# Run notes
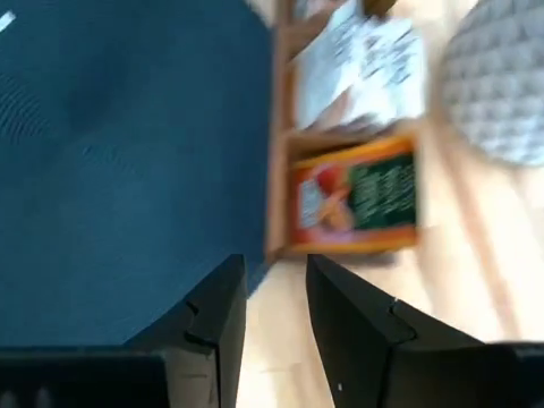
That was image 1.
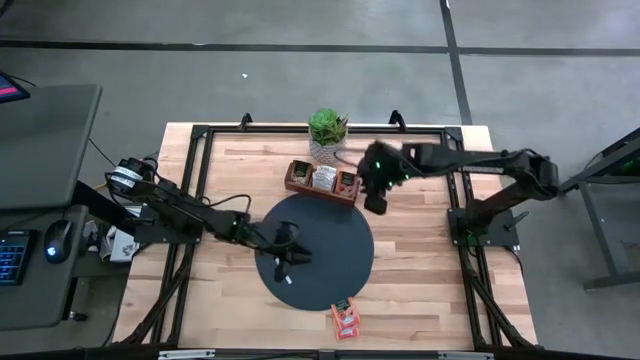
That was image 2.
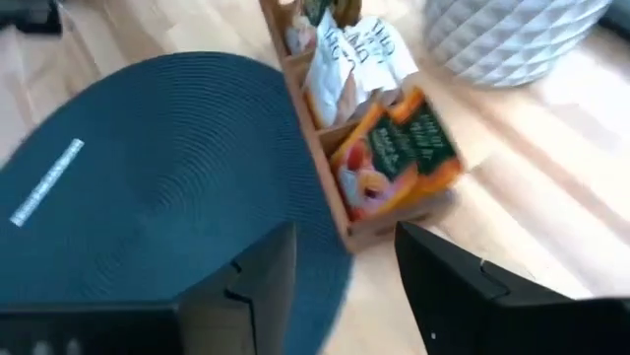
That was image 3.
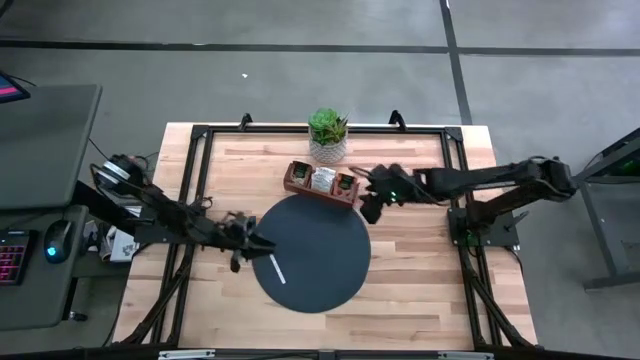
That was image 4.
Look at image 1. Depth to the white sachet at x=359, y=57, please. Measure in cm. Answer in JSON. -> {"estimate_cm": 22.9}
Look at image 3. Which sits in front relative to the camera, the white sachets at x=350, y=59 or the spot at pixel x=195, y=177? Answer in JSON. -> {"estimate": "white sachets at x=350, y=59"}
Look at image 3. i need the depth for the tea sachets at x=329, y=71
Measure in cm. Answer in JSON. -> {"estimate_cm": 22.9}
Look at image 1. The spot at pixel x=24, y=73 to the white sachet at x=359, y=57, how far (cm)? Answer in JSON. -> {"estimate_cm": 26.6}
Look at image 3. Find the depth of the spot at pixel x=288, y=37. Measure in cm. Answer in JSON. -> {"estimate_cm": 29.2}
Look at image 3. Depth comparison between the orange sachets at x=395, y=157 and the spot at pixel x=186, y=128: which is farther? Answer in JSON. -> {"estimate": "spot at pixel x=186, y=128"}
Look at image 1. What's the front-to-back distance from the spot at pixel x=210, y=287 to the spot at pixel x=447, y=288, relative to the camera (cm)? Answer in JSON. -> {"estimate_cm": 19.1}
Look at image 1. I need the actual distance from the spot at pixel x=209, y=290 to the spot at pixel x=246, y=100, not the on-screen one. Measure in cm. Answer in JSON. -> {"estimate_cm": 23.5}
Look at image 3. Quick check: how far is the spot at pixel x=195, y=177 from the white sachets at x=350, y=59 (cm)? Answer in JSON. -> {"estimate_cm": 16.9}
